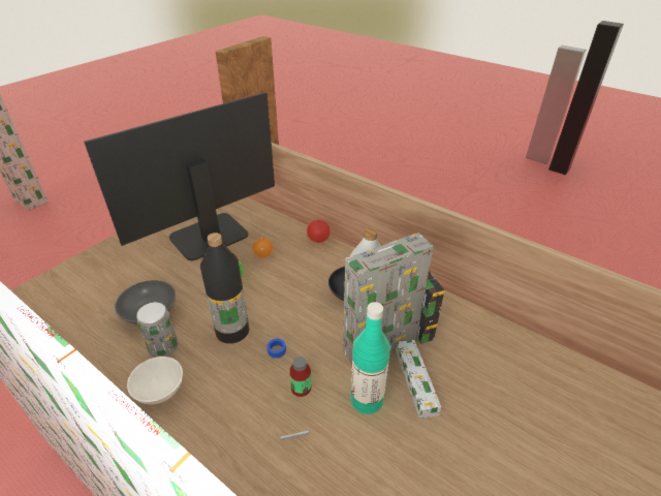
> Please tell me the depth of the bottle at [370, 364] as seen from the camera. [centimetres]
92.7 cm
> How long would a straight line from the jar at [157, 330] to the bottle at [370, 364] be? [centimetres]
51.2 cm
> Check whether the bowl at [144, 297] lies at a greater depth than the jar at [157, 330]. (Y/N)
Y
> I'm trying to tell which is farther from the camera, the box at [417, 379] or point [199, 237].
Point [199, 237]
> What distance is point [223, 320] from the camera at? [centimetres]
113.9 cm
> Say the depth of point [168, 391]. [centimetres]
108.0 cm
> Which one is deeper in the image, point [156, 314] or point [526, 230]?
Point [526, 230]
